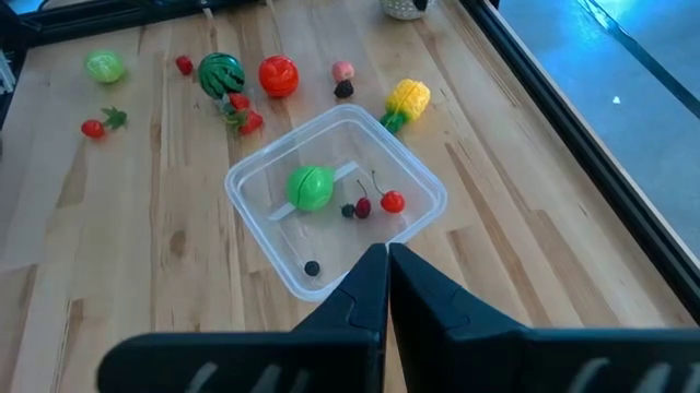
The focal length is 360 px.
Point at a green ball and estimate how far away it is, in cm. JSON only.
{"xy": [105, 69], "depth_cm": 51.4}
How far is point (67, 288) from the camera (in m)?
0.376
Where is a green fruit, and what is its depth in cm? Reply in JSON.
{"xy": [310, 181], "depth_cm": 37.6}
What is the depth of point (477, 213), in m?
0.394
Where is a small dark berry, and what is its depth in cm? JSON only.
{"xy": [312, 268], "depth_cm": 36.5}
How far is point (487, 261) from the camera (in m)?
0.366
